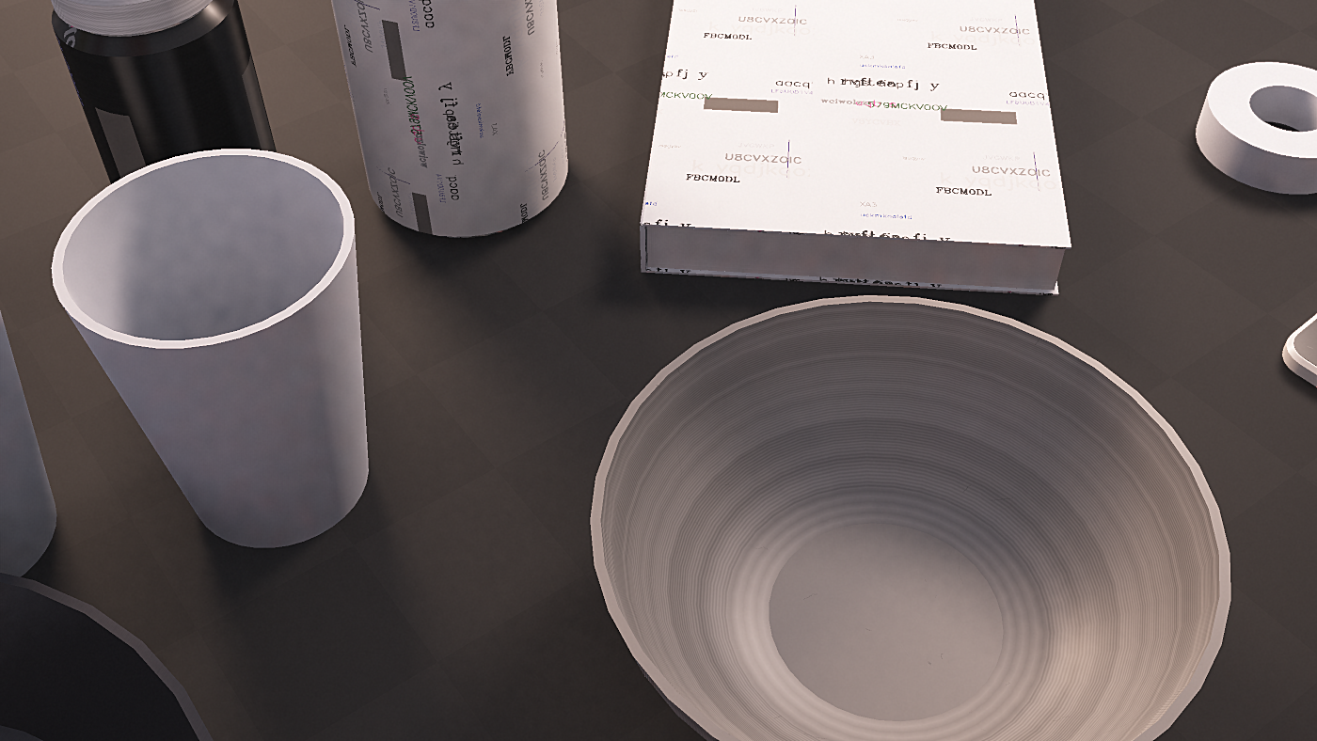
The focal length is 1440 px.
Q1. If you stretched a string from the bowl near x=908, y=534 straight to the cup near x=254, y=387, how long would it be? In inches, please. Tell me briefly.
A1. That's roughly 8.4 in.

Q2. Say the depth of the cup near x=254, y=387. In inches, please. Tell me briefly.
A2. About 16.0 in.

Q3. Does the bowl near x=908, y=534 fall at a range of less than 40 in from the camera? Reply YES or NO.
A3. YES

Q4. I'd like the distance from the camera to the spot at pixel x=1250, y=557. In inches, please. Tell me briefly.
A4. 18.5 in from the camera.

